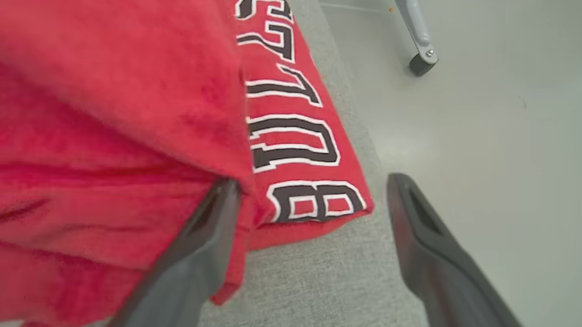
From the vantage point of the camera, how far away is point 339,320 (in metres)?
0.184

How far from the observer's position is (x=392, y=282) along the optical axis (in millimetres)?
201

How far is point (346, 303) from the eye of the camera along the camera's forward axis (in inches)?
7.42

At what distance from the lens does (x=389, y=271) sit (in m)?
0.203

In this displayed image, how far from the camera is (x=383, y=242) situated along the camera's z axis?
0.686ft

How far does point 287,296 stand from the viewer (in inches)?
7.13

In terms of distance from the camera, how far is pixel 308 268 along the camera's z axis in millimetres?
190

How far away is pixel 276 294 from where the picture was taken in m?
0.180
